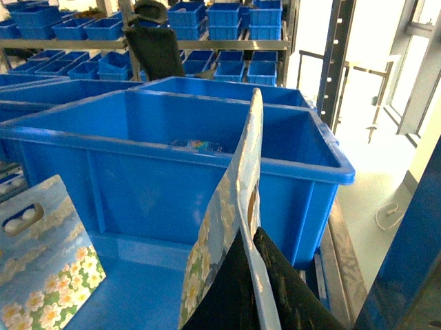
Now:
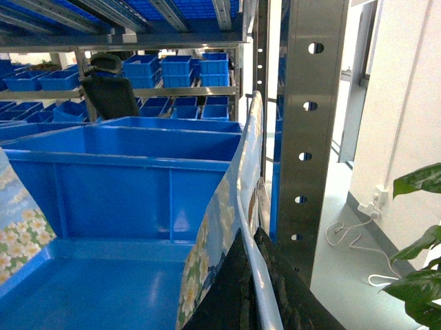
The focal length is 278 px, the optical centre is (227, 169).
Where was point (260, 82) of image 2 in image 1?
[336, 41]
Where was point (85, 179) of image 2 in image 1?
[123, 172]
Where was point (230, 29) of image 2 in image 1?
out of view
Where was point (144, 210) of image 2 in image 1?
[191, 214]
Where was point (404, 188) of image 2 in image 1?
out of view
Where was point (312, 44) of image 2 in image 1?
out of view
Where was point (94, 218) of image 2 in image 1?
[133, 215]
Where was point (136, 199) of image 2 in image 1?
[183, 200]
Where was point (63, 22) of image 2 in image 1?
out of view
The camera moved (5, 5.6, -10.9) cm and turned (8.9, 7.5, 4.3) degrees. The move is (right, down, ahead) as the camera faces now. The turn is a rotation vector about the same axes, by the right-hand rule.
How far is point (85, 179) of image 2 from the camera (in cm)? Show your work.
Match in image 1: (123, 172)
Lens distortion: small
With the camera's turn undone = (123, 172) rotated by (-8.9, -7.5, -4.3) degrees = (79, 227)
Disparity in y = 227 − 179 = 48 px
Pixels from centre = 227 − 169 = 58 px
Depth = (focal length × move down − pixels from centre × move ahead) / disparity = (278 × 5.6 − 58 × (-10.9)) / 48 = (1556.8 − (-632.2)) / 48 = 2189 / 48 = 45.6 cm
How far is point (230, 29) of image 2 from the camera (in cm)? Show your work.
Match in image 1: out of view, so can't triangulate
Estimated depth ≈ 87.5 cm
